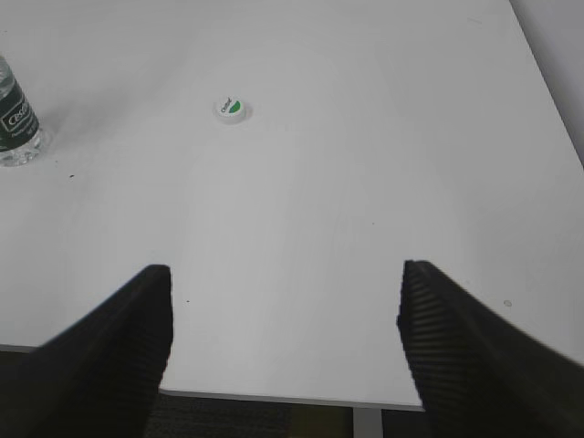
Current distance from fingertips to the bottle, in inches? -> About 15.5 inches straight-line.
